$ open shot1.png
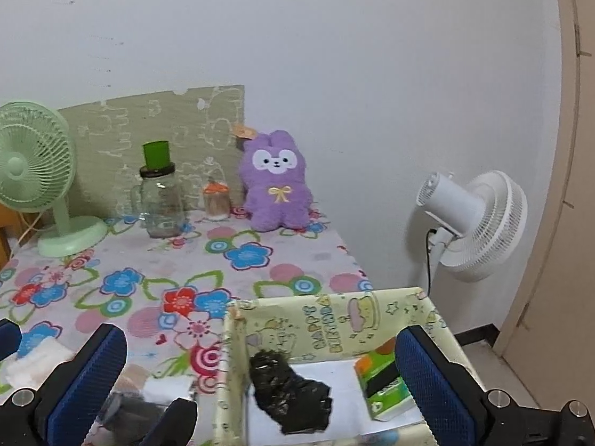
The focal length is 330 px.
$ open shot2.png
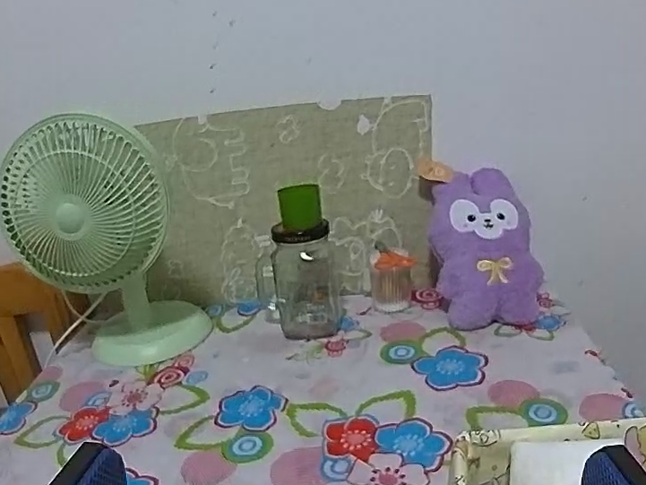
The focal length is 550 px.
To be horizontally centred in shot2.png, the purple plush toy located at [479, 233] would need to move left.
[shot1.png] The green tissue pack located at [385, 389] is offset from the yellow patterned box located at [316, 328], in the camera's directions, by 0.061m to the right, 0.052m down and 0.044m back.
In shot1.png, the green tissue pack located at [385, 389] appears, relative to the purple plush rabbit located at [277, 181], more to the right.
